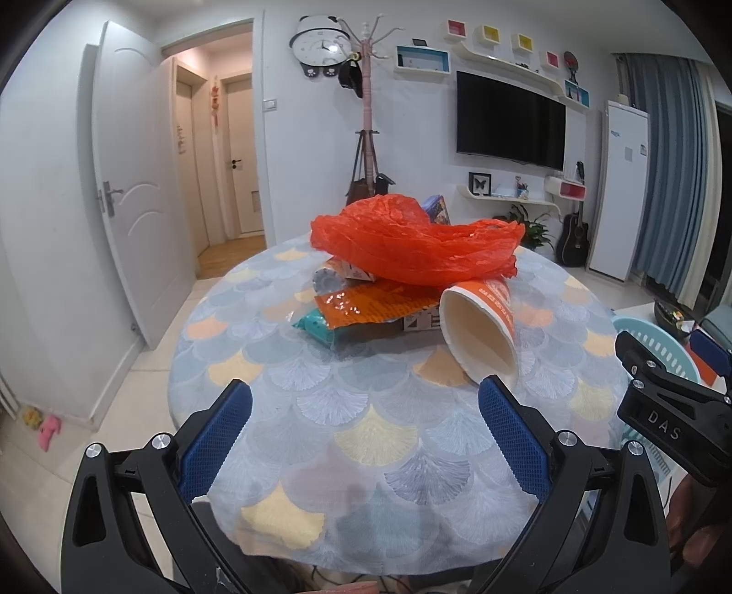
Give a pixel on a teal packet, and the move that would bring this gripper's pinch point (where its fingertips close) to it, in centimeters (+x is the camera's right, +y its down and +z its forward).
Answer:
(316,324), offset (-5.2, -1.2, 15.8)

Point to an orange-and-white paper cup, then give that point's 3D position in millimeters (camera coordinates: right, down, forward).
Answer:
(481, 329), at (95, 22, 220)

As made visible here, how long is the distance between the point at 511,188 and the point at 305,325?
2249mm

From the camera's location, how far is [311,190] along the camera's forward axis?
1.783 metres

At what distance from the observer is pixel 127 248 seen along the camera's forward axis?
1148 millimetres

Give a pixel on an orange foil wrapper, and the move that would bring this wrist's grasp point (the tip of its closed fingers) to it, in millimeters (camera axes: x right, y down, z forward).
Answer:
(370, 308), offset (4, -29, 134)

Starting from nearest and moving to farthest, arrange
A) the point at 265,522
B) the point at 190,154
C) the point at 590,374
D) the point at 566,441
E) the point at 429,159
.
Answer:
the point at 566,441 < the point at 265,522 < the point at 590,374 < the point at 429,159 < the point at 190,154

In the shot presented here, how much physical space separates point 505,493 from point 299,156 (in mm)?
1944

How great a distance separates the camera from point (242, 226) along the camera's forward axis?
10.911 feet

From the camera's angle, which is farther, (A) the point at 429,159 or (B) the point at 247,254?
(B) the point at 247,254

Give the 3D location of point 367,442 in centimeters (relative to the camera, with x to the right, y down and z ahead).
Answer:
(0.1, 10.8, 19.9)

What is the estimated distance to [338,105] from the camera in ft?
4.913

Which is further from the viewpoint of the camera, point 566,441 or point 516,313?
point 516,313

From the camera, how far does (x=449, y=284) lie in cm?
24.2

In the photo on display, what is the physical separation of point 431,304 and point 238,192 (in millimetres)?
3584

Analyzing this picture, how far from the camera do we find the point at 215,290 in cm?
41.5

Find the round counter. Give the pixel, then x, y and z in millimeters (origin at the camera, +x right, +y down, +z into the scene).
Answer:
[366, 438], at (0, 106, 202)

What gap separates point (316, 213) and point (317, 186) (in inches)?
7.59

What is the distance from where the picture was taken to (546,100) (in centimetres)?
146.6

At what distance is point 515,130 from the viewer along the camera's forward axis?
5.292ft

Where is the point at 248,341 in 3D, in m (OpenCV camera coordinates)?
(-0.138, 0.045, 0.307)

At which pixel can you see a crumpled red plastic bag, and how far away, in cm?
[411,241], 23.1 cm
